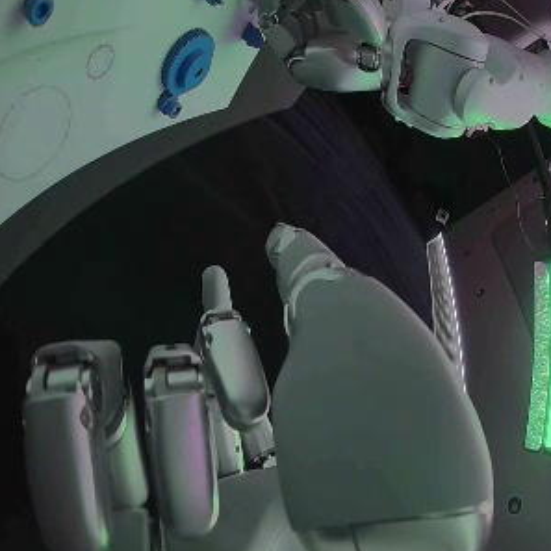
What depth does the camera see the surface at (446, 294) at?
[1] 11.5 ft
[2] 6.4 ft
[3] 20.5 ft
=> 2
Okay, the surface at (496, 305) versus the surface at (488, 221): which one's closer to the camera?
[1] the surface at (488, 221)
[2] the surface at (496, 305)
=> 2
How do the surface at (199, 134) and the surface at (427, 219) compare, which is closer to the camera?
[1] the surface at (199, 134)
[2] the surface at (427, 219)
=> 1
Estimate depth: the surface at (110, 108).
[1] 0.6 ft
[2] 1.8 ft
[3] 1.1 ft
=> 1
